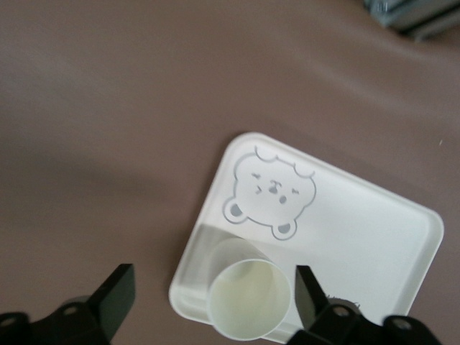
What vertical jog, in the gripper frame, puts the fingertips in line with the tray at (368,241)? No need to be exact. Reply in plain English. Move the gripper 4 cm down.
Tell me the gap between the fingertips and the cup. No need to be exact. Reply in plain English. roughly 17 cm
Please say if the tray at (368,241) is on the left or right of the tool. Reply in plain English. Right, no doubt.
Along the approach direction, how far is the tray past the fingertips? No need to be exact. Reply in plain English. 18 cm forward.
